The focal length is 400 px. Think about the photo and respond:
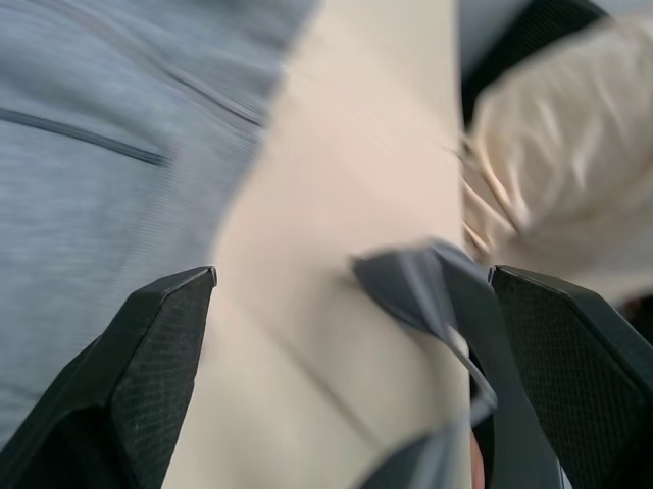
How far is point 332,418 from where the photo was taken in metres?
0.197

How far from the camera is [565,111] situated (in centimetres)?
41.5

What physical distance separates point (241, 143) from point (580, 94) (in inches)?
14.96

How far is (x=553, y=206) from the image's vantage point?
42.3 centimetres

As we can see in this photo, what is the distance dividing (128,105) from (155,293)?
13.8 cm

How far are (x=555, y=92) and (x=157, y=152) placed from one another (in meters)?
0.420

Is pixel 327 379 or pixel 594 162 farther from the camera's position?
pixel 594 162

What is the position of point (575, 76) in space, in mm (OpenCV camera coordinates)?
(265, -176, 415)

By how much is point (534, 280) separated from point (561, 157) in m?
0.400

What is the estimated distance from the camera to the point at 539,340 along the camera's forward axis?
0.080m

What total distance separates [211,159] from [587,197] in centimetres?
39.1

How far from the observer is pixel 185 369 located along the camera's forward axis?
8.2 cm

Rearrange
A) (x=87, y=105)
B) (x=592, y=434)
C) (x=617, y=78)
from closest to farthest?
(x=592, y=434) → (x=87, y=105) → (x=617, y=78)

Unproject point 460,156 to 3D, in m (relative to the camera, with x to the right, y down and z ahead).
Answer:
(0.139, -0.089, 0.401)

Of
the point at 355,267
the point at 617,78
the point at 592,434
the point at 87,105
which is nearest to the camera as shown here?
the point at 592,434

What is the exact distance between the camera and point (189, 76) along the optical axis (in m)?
0.216

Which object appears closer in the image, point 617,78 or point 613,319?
point 613,319

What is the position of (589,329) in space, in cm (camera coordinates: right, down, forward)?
(4.4, 1.4, 6.5)

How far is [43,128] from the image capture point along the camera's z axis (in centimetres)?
16.6

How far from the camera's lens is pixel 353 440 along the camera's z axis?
0.197 m

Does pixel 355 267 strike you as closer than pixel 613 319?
No

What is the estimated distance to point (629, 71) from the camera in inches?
15.38
